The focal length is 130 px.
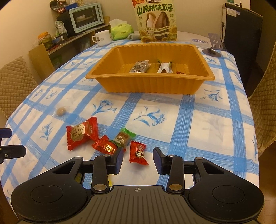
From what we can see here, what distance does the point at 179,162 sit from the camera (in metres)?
0.081

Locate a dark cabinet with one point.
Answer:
[243, 32]

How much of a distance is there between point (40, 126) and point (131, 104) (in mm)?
254

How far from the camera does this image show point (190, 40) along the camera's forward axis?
1.839 ft

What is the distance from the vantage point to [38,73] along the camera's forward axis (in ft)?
3.180

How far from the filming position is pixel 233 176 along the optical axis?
55 millimetres

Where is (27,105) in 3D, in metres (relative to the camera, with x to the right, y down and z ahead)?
(-0.430, -0.055, 0.367)

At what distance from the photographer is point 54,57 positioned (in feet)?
3.567

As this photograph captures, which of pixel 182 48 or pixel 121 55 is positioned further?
pixel 121 55

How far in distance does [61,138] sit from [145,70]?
0.273 meters

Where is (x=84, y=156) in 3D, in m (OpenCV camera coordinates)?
(-0.095, 0.067, 0.209)

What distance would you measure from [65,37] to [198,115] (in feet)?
4.320

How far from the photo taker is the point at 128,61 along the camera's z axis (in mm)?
406

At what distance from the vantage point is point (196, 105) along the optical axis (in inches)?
9.92

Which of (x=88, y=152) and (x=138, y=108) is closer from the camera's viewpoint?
(x=88, y=152)

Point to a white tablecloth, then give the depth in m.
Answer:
(207, 124), 0.220 m

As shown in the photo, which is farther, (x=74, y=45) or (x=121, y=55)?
(x=74, y=45)

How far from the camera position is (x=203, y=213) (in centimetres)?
3.6

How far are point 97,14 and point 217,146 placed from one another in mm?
1634
